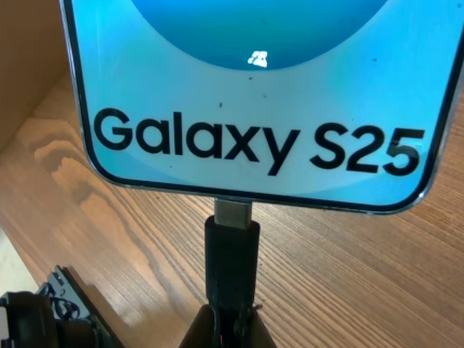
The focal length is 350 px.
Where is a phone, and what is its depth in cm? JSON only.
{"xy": [277, 101], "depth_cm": 6.5}
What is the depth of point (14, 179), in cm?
72.7
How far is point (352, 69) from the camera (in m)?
0.06
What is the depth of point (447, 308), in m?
0.34
